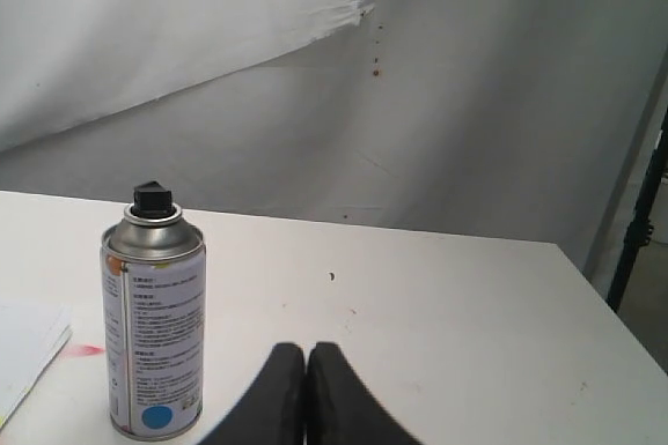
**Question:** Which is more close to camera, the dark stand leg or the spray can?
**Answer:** the spray can

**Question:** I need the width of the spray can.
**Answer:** 6.0 centimeters

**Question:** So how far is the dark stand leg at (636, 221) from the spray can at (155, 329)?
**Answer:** 98.3 centimeters

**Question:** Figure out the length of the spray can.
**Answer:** 16.6 centimeters

